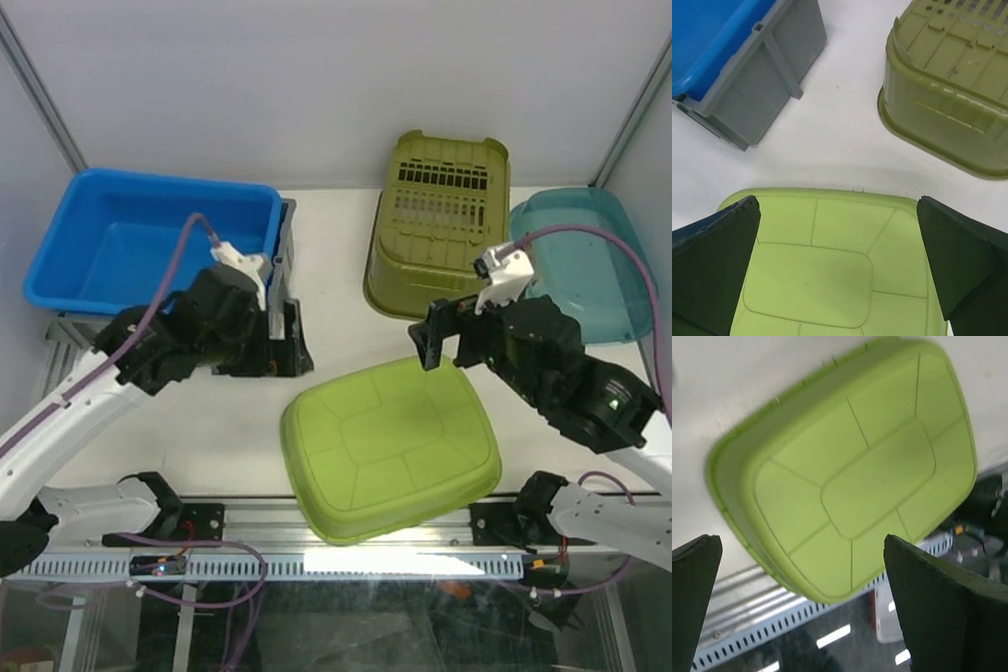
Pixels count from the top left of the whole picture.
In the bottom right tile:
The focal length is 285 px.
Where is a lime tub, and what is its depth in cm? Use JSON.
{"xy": [857, 465], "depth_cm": 32.5}
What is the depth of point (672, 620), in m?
0.10
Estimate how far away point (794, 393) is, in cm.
35.7
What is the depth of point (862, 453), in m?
0.32
